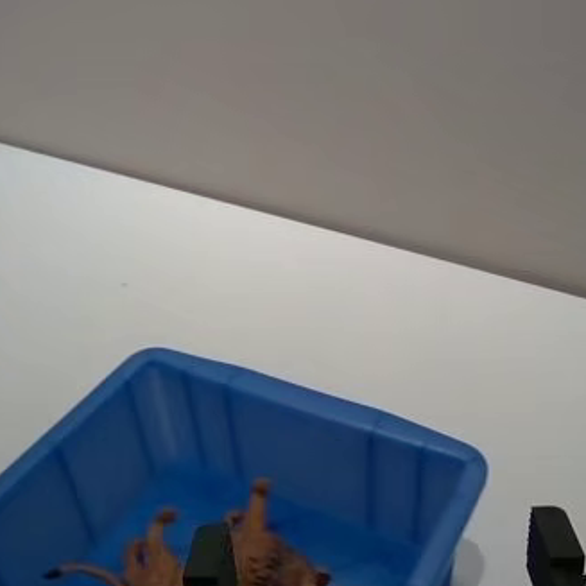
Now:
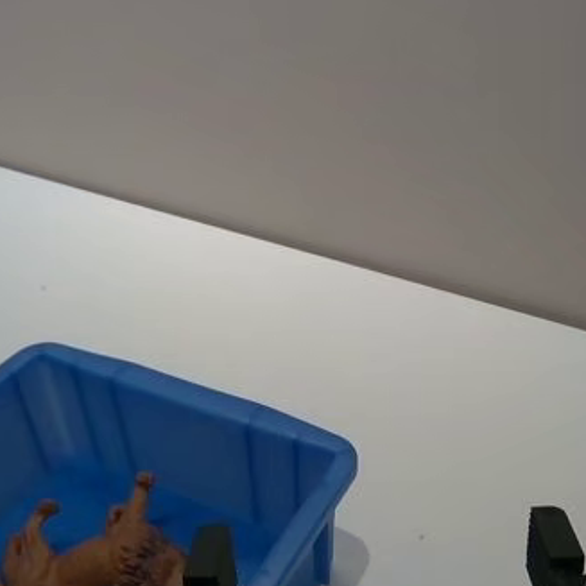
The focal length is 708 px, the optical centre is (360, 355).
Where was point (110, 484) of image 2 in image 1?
[217, 488]
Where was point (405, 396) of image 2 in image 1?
[502, 395]
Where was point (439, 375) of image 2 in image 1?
[534, 372]
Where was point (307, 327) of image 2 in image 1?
[393, 323]
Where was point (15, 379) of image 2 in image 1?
[128, 385]
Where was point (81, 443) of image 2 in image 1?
[187, 447]
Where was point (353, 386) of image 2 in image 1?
[448, 384]
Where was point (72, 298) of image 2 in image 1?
[154, 296]
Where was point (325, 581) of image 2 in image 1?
out of view
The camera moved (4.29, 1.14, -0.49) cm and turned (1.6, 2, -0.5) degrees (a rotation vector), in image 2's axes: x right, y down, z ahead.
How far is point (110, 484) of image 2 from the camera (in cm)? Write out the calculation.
Match in image 1: (217, 488)
Lens distortion: small
Corrected for the turn = (217, 488) rotated by (-1.6, -2, 0.5) degrees = (189, 508)
Shift in x = 189 - 110 = 79 px
Pixels from centre = 189 - 360 = -171 px
Depth = (focal length × move right - pixels from centre × move ahead) / shift = (708 × 4.29 - (-171) × (-0.49)) / 79 = (3037.32 - 83.79) / 79 = 2953.53 / 79 = 37.4 cm
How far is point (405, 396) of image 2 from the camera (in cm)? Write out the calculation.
Match in image 1: (502, 395)
Lens distortion: small
Corrected for the turn = (502, 395) rotated by (-1.6, -2, 0.5) degrees = (476, 416)
Shift in x = 476 - 405 = 71 px
Pixels from centre = 476 - 360 = 116 px
Depth = (focal length × move right - pixels from centre × move ahead) / shift = (708 × 4.29 - 116 × (-0.49)) / 71 = (3037.32 - (-56.84)) / 71 = 3094.16 / 71 = 43.6 cm
